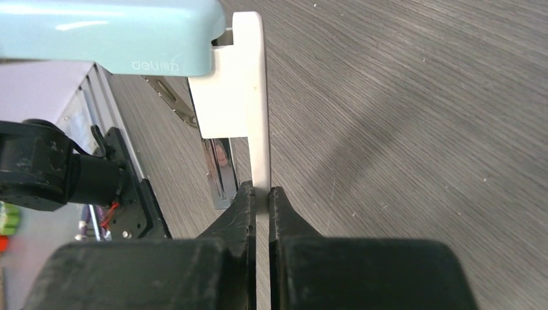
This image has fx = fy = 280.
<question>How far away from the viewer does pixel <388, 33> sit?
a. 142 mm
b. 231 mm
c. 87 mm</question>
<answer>b. 231 mm</answer>
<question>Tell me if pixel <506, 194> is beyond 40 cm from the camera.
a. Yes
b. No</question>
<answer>b. No</answer>
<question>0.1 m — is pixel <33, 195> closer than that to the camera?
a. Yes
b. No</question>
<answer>b. No</answer>
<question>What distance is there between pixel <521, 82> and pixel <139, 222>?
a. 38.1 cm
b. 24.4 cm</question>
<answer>a. 38.1 cm</answer>
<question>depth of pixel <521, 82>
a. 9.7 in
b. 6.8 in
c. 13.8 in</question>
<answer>b. 6.8 in</answer>
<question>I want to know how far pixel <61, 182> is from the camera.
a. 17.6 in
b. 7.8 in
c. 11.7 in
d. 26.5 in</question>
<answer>c. 11.7 in</answer>
